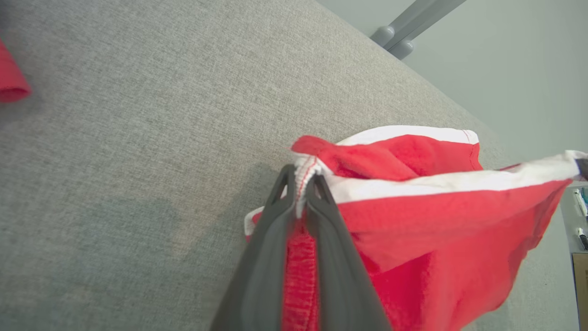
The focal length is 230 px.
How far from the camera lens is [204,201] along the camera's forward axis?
131 millimetres

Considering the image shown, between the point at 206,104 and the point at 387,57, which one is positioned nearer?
the point at 206,104

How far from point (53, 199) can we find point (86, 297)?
49mm

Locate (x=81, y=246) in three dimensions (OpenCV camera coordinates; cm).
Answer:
(-10.2, 4.2, 10.3)

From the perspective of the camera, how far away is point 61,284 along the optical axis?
0.10 metres

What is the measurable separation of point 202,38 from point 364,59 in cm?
16.3

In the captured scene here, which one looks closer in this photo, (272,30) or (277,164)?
(277,164)

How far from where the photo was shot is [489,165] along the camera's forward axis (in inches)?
12.20

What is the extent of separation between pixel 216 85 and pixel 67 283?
131 millimetres

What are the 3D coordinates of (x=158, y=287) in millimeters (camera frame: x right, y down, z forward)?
(-70, 66, 113)

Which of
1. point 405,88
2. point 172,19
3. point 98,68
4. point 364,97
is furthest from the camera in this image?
point 405,88

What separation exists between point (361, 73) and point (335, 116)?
7.2cm

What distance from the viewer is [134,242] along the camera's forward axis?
0.368 feet

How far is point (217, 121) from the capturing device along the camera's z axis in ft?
0.47

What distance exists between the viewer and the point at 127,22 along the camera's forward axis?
135mm

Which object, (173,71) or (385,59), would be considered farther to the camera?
(385,59)

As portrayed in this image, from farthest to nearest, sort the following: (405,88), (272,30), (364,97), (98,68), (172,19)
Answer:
(405,88)
(364,97)
(272,30)
(172,19)
(98,68)

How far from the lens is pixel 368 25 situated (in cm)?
52.2

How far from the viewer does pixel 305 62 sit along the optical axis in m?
0.19

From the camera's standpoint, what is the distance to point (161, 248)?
117 mm

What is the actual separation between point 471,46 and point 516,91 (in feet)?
0.69

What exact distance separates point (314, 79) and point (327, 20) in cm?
8.0

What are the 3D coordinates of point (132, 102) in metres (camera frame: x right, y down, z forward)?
(-0.092, -0.032, 0.126)
